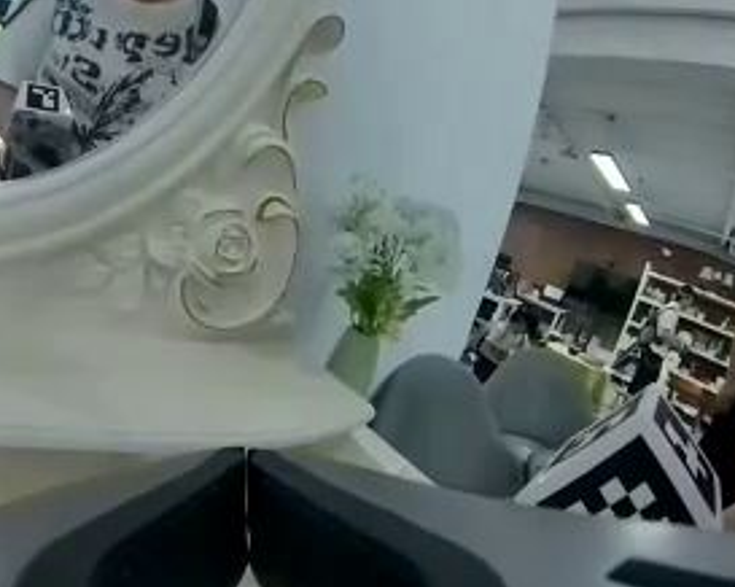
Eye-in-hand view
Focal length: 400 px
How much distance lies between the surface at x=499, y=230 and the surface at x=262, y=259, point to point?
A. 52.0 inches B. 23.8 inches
B. 23.8 inches
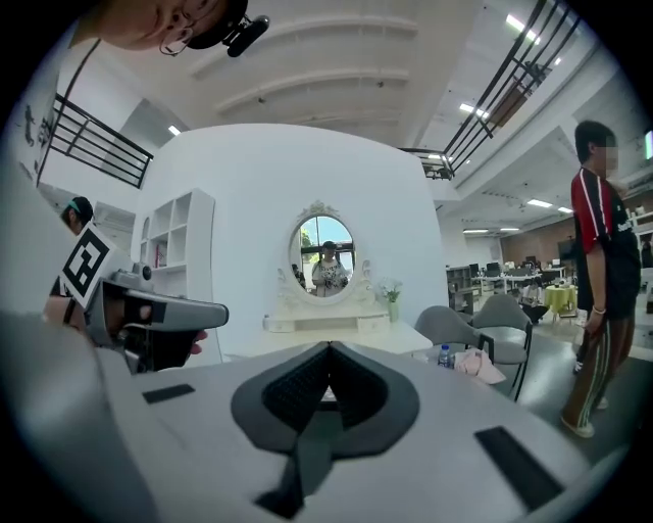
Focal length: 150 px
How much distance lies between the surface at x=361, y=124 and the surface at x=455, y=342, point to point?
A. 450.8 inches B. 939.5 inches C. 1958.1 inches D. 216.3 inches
D. 216.3 inches
